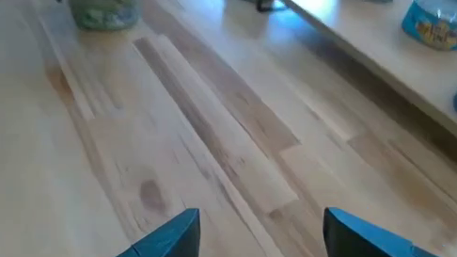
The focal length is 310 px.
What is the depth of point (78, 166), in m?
0.25
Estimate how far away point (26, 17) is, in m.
0.38
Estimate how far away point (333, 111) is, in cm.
34.2
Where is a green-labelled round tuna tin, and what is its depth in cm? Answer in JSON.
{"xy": [101, 13], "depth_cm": 36.4}
